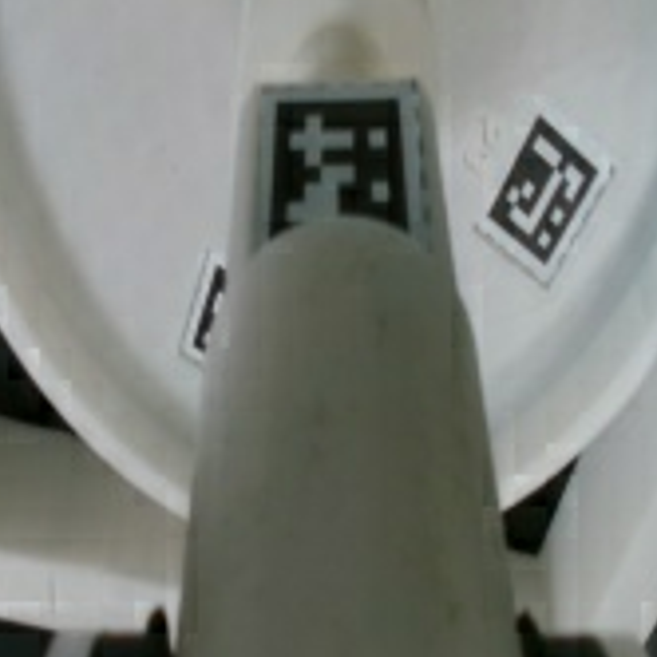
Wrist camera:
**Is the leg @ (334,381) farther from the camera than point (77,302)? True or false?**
false

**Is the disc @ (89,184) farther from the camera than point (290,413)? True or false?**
true

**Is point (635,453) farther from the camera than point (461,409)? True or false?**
true

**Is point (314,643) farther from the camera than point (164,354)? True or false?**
false

